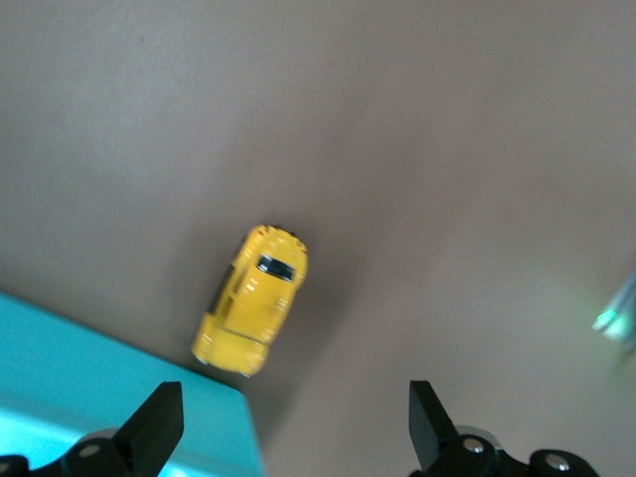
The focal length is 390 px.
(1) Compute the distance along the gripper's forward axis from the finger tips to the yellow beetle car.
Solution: Roughly 2.9 inches
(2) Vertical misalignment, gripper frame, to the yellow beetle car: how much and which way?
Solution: Up: 0.4 inches
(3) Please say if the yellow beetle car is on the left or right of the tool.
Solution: Left
